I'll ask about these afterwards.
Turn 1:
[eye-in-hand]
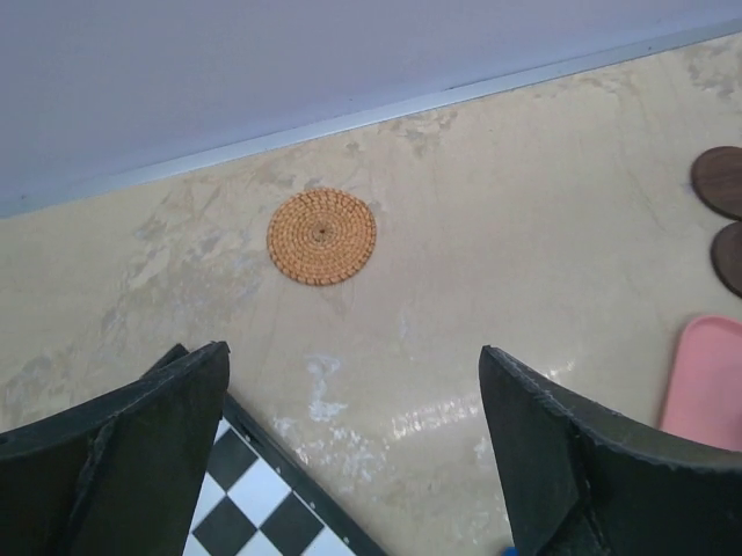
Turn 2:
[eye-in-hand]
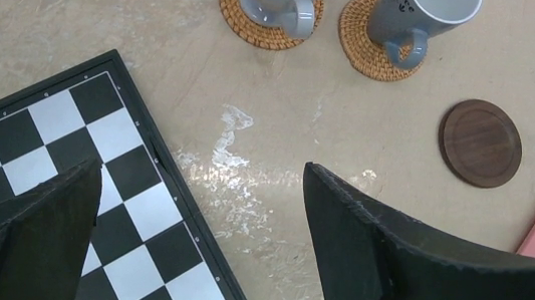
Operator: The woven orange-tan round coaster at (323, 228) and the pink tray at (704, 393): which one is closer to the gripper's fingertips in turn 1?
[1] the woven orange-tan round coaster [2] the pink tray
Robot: [1] the woven orange-tan round coaster
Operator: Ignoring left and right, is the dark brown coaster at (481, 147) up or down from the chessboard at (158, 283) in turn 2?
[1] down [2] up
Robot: [2] up
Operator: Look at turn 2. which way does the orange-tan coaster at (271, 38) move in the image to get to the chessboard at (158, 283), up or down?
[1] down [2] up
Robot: [1] down
